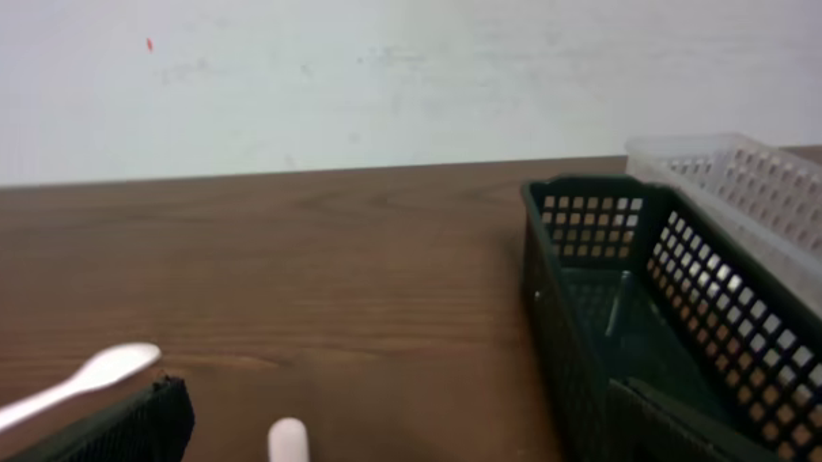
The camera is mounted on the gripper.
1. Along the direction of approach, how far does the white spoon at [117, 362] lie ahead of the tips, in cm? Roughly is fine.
17 cm
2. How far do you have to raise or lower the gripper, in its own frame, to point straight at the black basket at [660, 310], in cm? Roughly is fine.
13 cm down
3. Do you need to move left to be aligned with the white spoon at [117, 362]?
yes
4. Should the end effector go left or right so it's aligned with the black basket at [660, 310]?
right
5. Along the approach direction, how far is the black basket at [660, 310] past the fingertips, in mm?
223 mm
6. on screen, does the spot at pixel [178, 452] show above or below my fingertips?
below
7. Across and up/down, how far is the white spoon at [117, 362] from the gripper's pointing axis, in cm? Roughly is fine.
20 cm left and 14 cm down
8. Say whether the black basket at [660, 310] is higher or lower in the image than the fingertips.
higher
